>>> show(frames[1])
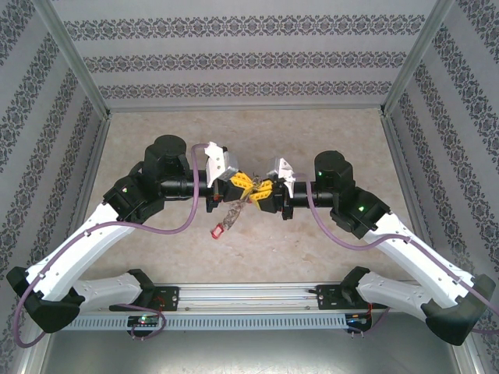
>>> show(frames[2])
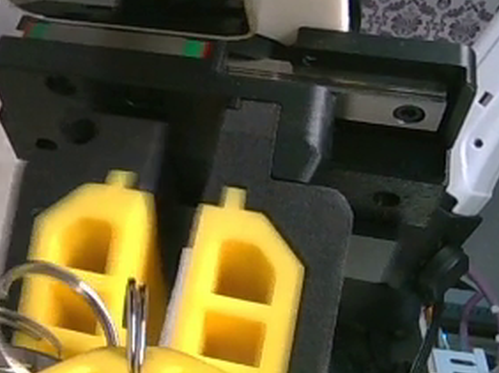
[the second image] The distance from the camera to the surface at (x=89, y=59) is 135 mm.
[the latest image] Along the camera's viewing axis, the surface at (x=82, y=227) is 127 mm out.
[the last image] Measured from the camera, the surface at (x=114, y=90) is 135 mm away.
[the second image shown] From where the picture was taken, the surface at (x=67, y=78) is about 135 mm away.
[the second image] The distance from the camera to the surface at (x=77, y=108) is 139 mm.
